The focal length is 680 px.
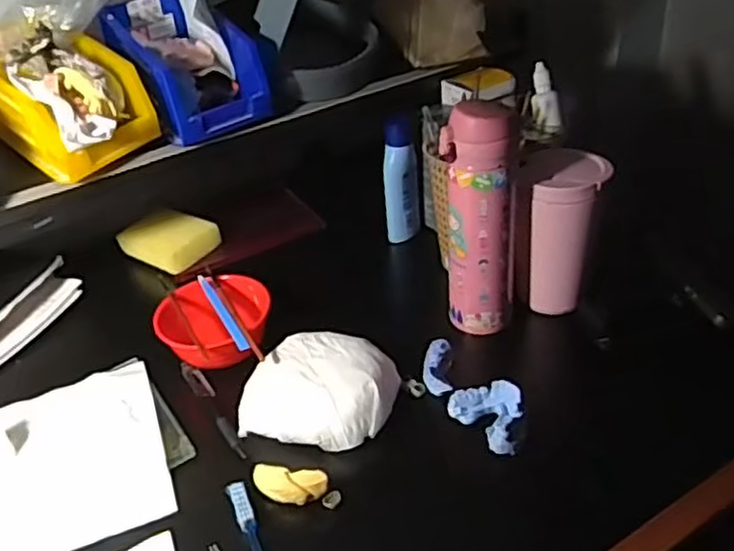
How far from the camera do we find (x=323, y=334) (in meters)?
0.633

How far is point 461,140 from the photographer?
1.882 ft

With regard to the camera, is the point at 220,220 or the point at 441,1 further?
the point at 220,220

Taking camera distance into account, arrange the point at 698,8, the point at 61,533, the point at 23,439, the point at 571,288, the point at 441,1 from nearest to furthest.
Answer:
the point at 61,533 < the point at 23,439 < the point at 571,288 < the point at 441,1 < the point at 698,8

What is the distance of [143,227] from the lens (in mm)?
826

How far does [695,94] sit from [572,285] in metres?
0.613

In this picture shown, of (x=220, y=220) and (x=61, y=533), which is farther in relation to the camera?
(x=220, y=220)

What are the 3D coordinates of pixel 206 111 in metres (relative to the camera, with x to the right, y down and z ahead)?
(-0.158, -0.161, 0.668)

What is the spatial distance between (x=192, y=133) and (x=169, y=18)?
17.4 centimetres

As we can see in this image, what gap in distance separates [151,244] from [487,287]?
1.353ft

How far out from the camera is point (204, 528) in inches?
20.25

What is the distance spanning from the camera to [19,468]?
579mm

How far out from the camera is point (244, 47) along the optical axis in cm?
65.7

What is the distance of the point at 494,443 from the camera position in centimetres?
54.6

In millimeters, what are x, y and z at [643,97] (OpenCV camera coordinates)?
(418, -269, 1026)

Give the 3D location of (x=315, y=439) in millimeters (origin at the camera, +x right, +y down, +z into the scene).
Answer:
(-42, 135, 563)

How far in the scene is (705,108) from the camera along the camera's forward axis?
1079 mm

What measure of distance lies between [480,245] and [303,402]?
21.1cm

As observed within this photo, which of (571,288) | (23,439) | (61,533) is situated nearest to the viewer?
(61,533)

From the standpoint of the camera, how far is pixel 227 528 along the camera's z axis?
20.17 inches

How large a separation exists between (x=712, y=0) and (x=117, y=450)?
1005 millimetres

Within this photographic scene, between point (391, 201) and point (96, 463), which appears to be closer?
point (96, 463)

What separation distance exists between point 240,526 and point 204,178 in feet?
1.522
